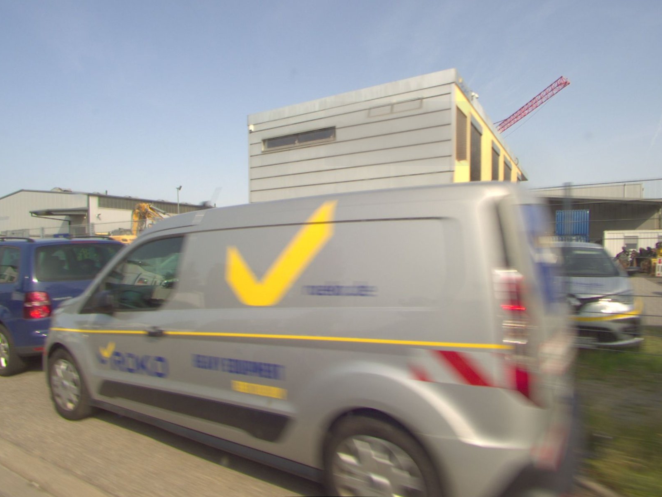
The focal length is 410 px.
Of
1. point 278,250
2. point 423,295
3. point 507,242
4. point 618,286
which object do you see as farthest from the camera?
point 618,286

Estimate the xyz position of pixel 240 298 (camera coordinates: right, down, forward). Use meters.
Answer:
(-0.55, 0.29, 2.45)

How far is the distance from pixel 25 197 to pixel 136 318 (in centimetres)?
6792

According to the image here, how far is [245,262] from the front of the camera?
2522 millimetres

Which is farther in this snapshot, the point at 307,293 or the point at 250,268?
the point at 250,268

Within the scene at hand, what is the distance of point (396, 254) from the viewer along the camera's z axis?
2.02 metres

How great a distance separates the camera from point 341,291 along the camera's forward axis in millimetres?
2126

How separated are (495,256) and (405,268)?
1.37 feet

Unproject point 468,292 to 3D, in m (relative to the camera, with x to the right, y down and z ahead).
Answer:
(0.61, 0.19, 1.81)

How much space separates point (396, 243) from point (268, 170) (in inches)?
719

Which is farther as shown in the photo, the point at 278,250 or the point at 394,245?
the point at 278,250

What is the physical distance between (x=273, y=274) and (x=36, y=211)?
5656 cm

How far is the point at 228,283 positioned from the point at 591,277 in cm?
523

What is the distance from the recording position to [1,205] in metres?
60.9

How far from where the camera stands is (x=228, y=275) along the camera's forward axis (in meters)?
2.59

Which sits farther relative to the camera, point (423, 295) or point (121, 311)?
point (121, 311)

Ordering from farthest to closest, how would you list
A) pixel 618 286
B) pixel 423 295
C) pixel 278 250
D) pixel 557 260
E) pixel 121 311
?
pixel 618 286
pixel 121 311
pixel 278 250
pixel 557 260
pixel 423 295

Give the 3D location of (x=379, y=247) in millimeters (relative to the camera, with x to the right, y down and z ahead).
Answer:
(245, -7, 2059)

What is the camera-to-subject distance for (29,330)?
4694 mm

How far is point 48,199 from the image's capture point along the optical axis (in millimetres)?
53317

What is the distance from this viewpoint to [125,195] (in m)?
52.2

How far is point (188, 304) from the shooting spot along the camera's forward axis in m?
2.74

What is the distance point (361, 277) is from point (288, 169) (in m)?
17.4
